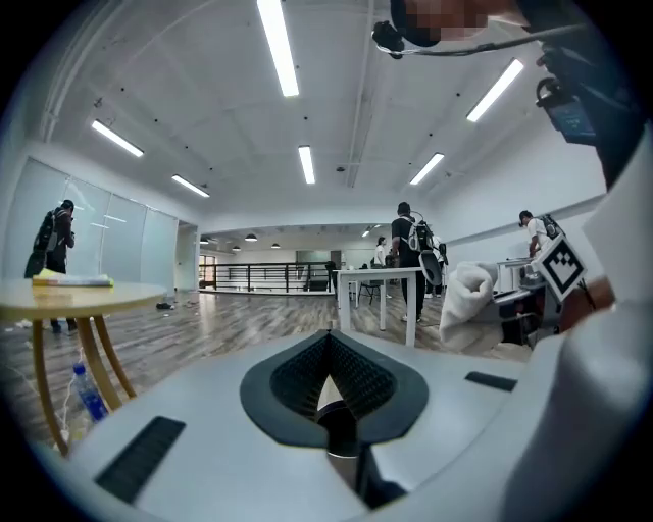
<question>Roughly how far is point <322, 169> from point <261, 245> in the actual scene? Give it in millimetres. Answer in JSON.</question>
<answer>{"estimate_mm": 3274}</answer>
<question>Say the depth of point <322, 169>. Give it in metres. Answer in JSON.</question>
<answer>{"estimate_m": 3.980}</answer>
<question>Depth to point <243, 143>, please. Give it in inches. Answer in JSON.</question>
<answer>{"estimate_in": 111.7}</answer>
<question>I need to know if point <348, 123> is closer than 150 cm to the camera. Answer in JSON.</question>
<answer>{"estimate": false}</answer>
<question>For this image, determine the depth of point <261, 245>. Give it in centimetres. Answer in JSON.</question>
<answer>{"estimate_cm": 527.7}</answer>
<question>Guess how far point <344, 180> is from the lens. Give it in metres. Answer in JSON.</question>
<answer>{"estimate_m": 4.527}</answer>
